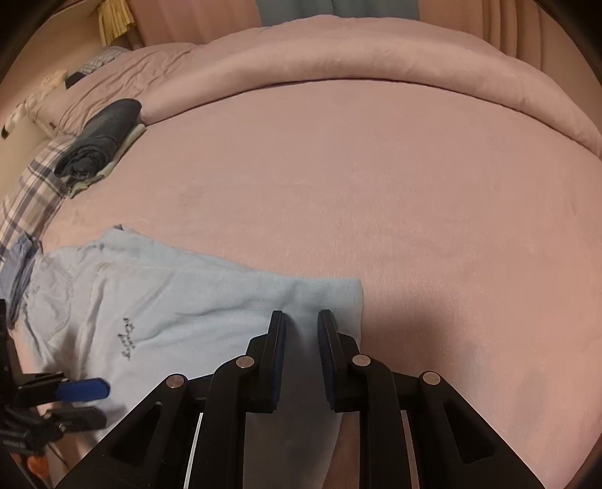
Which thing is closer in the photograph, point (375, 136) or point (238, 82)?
point (375, 136)

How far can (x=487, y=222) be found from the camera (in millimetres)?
132

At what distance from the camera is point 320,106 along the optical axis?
262 millimetres

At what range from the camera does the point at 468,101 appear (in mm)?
229

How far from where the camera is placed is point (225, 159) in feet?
0.76

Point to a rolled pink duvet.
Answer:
[339, 49]

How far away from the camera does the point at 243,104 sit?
0.32m

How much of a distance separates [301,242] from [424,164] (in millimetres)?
134

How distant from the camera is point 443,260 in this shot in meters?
0.13

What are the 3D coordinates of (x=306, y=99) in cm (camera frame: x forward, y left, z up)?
(28.2, -1.0, 22.6)

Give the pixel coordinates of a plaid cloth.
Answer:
(34,192)

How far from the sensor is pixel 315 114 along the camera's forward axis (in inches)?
9.86

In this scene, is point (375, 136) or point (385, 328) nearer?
point (385, 328)

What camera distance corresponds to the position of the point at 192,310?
0.13 m

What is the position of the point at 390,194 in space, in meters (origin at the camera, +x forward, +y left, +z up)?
(0.161, -0.069, 0.046)

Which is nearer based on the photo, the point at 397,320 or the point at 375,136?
the point at 397,320

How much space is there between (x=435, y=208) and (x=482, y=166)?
95 mm

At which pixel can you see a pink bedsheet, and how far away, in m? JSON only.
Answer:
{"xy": [376, 188], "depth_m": 0.167}

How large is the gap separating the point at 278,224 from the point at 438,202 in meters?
0.12

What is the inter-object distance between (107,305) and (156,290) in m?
0.06
